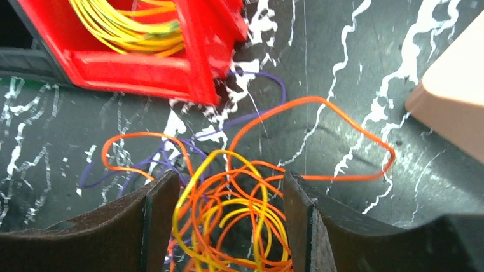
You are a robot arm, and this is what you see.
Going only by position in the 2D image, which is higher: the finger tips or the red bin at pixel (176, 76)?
the red bin at pixel (176, 76)
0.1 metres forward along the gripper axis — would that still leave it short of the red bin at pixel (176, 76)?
nope
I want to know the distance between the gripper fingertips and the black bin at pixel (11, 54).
0.211 metres
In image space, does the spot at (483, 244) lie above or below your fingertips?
below
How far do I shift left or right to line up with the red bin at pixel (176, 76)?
left: 0.031 metres
